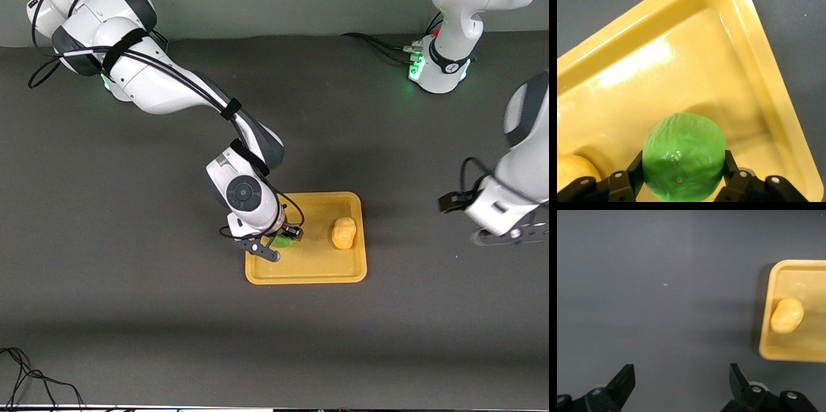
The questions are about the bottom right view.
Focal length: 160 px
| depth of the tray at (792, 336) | 452 millimeters |
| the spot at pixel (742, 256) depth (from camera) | 407 millimeters |
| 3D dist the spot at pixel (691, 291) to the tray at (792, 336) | 309 millimeters |
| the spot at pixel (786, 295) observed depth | 422 millimeters |
